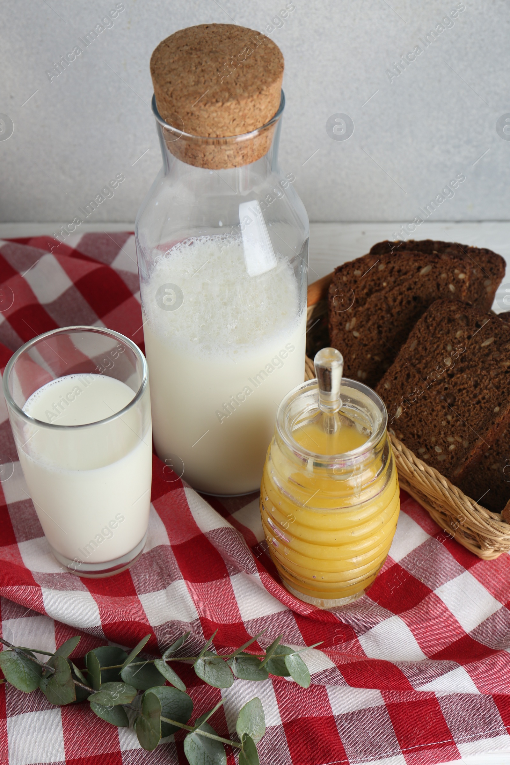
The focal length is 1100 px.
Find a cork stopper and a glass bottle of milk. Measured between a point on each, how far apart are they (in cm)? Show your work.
Cork stopper: at (218, 91), depth ~ 55.9 cm
Glass bottle of milk: at (221, 302), depth ~ 62.4 cm
Offset across the image ~ 10.3 cm
Depth offset = 62.4 - 55.9 = 6.5 cm
Straight-line distance = sqrt(offset across the image**2 + depth offset**2) = sqrt(10.3**2 + 6.5**2) = 12.2 cm
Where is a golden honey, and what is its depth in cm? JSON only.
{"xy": [329, 494], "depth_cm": 60.7}
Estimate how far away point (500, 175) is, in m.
0.879
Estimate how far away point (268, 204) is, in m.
0.618
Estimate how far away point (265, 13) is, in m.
0.754
